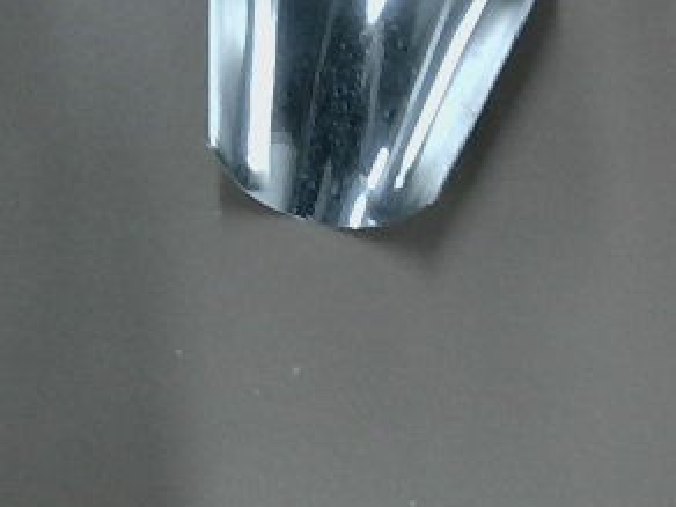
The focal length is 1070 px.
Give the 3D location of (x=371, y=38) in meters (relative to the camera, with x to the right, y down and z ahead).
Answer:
(0.009, -0.061, 0.306)

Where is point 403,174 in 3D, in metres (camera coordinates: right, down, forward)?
(0.019, -0.022, 0.310)

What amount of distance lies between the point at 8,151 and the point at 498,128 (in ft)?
0.49

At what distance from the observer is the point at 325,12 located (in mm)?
305

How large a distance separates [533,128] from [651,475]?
11.1 cm

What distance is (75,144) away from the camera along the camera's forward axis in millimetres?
326

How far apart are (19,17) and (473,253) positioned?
0.16 meters

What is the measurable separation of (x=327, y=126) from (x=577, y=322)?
9.6cm

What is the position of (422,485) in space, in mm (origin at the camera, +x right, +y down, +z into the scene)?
(26, 70, 323)

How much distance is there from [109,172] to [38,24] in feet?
0.17

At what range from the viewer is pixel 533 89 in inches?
12.98

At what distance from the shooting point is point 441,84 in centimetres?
30.5

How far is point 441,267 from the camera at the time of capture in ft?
1.07

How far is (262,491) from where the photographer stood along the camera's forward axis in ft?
1.06

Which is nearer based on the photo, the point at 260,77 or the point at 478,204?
the point at 260,77

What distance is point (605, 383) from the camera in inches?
12.84

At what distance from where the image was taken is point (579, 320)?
327mm

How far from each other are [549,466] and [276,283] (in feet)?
0.33

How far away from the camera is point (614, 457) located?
325mm
